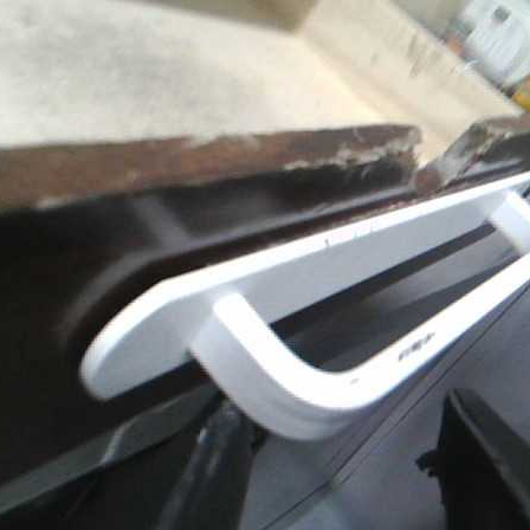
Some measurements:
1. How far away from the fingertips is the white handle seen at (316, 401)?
3.4 cm
